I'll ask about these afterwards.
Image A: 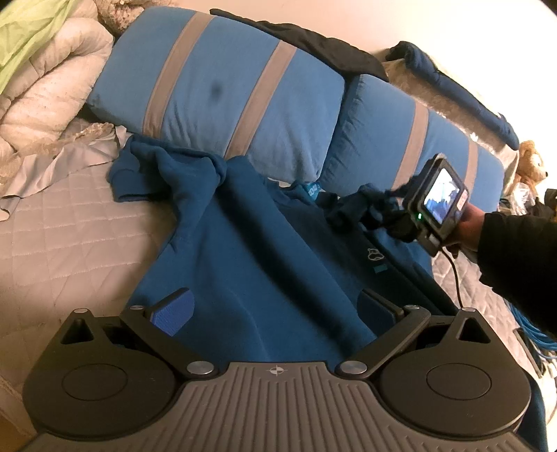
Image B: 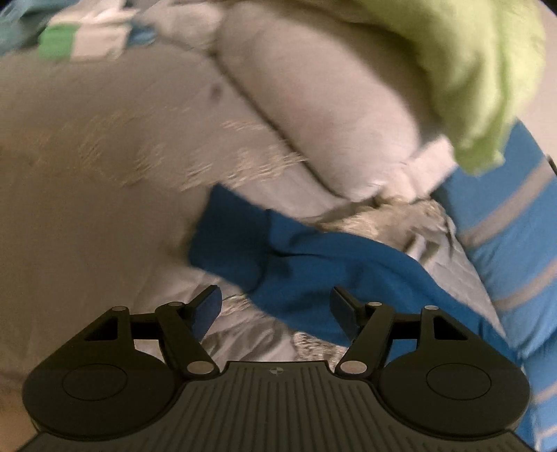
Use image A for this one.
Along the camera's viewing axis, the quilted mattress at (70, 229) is 23.5 cm out.
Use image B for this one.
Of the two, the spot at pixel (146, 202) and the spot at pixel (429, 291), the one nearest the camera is the spot at pixel (146, 202).
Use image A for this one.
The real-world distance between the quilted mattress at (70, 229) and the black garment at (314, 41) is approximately 64.3 cm.
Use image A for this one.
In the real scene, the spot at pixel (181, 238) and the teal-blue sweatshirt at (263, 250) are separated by 9.6 cm, point to point.
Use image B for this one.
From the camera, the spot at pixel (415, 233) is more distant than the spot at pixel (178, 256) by 13.9 cm.
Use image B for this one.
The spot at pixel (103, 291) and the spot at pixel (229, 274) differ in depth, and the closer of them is the spot at pixel (103, 291).
